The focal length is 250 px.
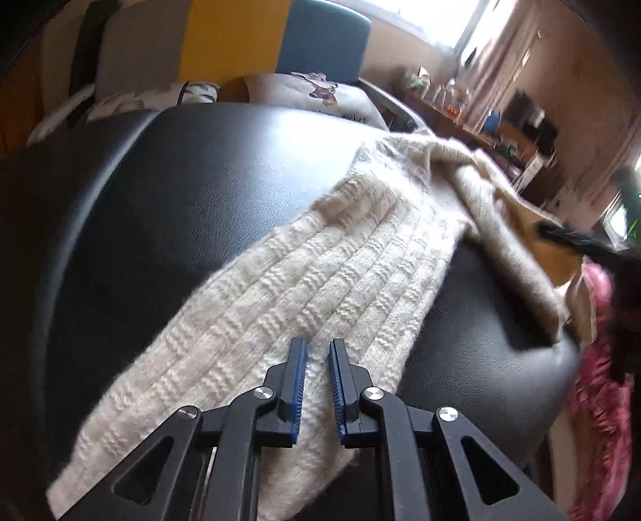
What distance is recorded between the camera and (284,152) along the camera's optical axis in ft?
0.750

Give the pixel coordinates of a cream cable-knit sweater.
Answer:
(340, 261)

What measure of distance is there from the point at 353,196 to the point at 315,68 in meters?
0.907

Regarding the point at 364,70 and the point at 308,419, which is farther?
the point at 364,70

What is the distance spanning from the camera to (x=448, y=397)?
129 mm

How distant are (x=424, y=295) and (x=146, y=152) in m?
0.292

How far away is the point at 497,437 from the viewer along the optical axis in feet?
0.387

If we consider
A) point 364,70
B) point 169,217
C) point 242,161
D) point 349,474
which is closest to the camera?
point 349,474

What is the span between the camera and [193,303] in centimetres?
12.2

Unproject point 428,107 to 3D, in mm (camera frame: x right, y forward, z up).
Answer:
(602, 986, 916)

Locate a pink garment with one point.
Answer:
(596, 361)

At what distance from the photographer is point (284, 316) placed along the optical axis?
127mm

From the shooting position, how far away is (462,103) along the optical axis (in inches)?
35.93

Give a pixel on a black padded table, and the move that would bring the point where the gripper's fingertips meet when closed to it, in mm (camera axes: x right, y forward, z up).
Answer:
(180, 180), offset (-114, 43, 117)

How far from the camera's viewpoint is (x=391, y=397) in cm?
7.5

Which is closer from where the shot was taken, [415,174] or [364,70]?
[415,174]

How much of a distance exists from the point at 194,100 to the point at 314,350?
28.30 inches

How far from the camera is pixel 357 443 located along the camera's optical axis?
2.59 inches

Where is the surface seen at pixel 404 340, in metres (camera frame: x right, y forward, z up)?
(0.054, 0.138, -0.038)

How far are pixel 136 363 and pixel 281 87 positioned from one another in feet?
2.753
